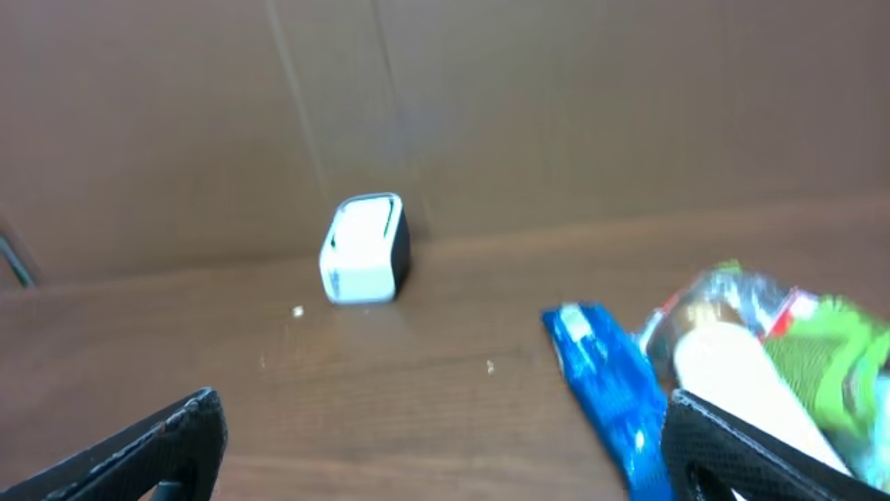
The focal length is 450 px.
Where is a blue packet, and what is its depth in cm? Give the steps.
Position in the image: (604, 363)
Opposite edges: (587, 416), (656, 379)
Size in the image = sqrt((656 - 587)**2 + (416 - 379)**2) = 78 px
Real size ~ 5.1 cm
Distance = focal length * real size / size in the image = 450 * 5.1 / 78 = 29.4 cm
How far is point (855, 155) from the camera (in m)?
0.511
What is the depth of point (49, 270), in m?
0.857
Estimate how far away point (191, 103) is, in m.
0.645
